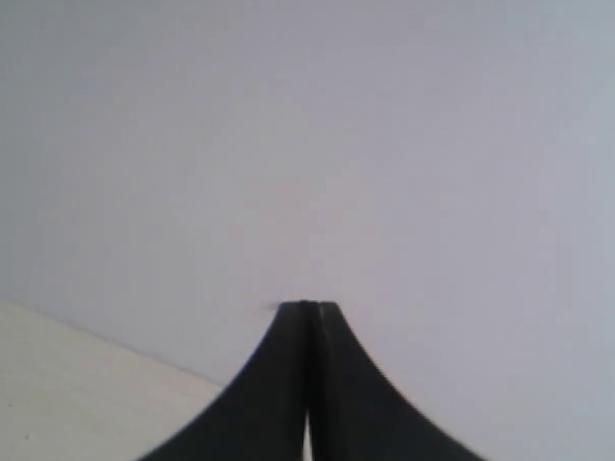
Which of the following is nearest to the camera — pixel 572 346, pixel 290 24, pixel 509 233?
pixel 290 24

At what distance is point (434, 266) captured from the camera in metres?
0.610

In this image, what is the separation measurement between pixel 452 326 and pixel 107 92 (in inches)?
19.05

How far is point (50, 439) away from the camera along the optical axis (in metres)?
0.460

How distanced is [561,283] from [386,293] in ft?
0.708

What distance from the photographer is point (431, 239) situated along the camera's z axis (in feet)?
1.956

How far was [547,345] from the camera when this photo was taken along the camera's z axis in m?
0.663

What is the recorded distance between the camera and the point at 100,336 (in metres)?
0.612

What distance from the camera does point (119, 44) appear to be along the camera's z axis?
1.627ft

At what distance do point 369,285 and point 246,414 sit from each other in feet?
1.798

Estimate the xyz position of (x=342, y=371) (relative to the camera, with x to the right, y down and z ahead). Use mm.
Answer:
(6, 24, 86)

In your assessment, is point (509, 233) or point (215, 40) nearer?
point (215, 40)

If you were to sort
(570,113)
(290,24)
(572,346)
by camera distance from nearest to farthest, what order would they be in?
(290,24) → (570,113) → (572,346)

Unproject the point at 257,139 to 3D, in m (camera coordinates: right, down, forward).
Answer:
(-0.054, -0.098, 0.539)

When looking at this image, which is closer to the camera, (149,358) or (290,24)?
(290,24)

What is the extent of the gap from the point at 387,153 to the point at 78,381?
41.1 centimetres

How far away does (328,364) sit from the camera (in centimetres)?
8.9

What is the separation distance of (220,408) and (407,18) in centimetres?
50.4

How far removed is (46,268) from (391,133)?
41.3cm

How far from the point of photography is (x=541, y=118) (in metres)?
0.550

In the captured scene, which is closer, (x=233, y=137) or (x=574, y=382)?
(x=233, y=137)

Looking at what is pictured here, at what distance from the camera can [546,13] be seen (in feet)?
1.660

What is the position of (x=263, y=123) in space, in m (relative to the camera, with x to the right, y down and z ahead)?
(-0.047, -0.114, 0.533)
